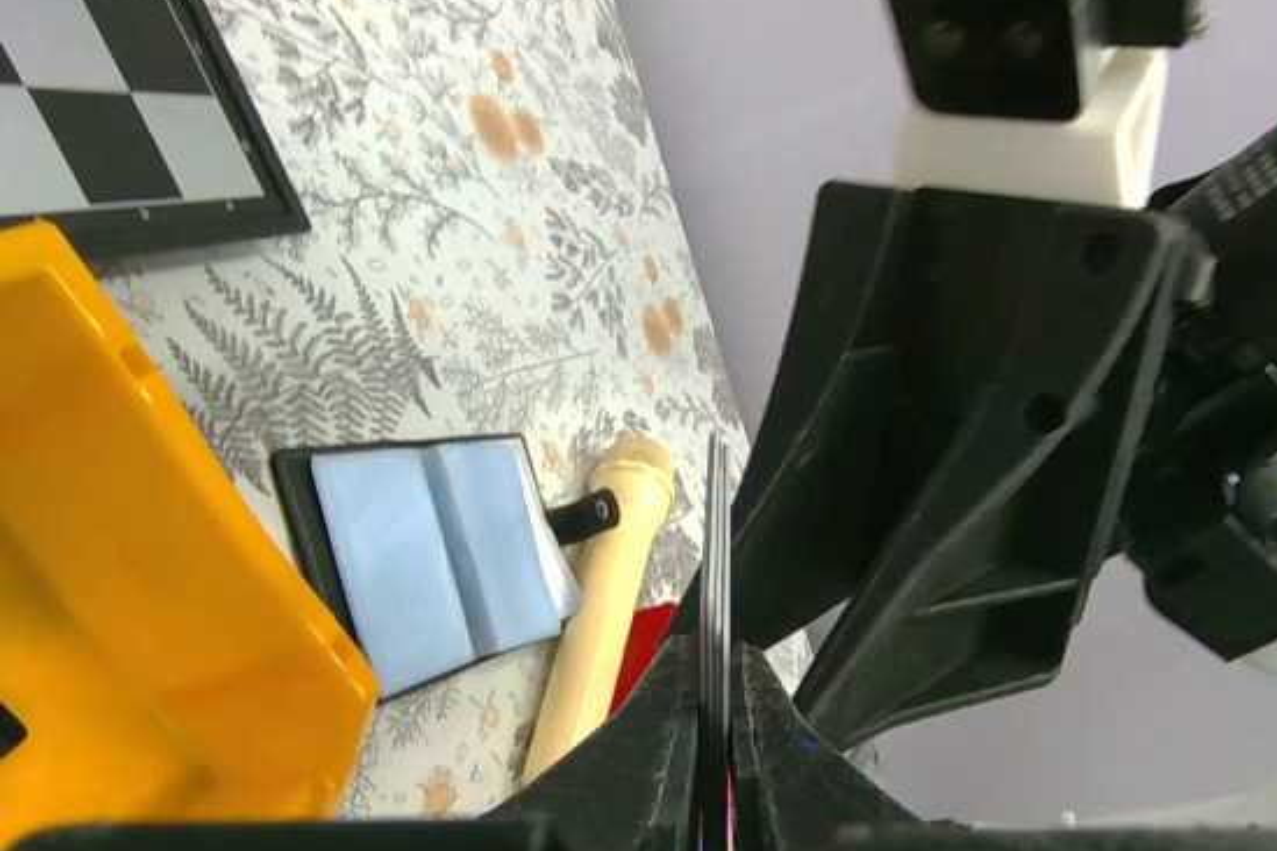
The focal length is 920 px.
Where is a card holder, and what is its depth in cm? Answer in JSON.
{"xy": [415, 542], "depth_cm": 38.6}
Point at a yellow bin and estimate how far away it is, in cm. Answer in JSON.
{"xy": [182, 682], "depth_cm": 26.5}
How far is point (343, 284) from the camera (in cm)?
39.3
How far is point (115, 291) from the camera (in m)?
0.298
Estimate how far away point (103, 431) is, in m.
0.222
